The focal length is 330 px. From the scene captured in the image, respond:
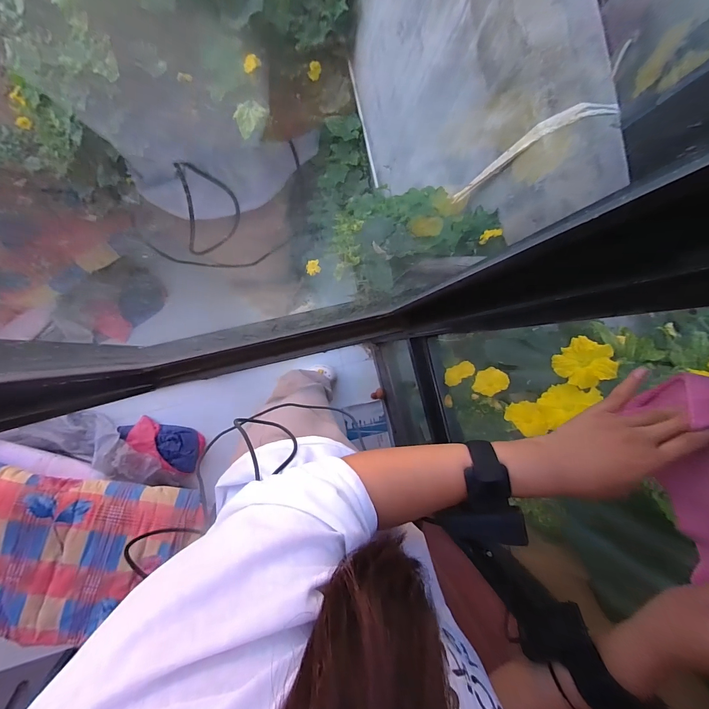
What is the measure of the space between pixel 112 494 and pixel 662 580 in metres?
1.44

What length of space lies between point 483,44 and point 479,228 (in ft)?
1.99

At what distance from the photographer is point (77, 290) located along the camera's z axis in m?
1.20

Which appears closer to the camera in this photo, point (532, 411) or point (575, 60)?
point (532, 411)

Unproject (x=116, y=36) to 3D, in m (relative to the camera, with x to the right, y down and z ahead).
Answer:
(-1.373, -1.834, 1.916)

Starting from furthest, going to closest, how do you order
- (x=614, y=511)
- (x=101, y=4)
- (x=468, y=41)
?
(x=101, y=4)
(x=468, y=41)
(x=614, y=511)

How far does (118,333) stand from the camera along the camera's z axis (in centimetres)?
132.1

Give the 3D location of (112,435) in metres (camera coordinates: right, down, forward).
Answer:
(-0.915, 0.306, 1.255)

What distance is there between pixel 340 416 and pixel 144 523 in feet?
2.65

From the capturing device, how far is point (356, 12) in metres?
2.08

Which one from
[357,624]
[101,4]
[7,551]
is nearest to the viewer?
[357,624]

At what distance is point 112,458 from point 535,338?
5.127 feet

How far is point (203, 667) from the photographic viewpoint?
138 mm

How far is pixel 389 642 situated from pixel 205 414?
150.2cm

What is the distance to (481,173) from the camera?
1.30 metres

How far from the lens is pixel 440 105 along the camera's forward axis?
5.146 feet

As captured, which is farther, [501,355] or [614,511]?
[501,355]

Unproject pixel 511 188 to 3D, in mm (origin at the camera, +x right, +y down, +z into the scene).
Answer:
(585, -618, 1238)

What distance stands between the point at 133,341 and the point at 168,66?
191.1cm

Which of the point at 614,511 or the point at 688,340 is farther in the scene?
the point at 688,340

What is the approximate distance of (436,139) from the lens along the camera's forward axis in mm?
1693

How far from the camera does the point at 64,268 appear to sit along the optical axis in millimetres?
1154

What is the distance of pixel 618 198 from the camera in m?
0.22
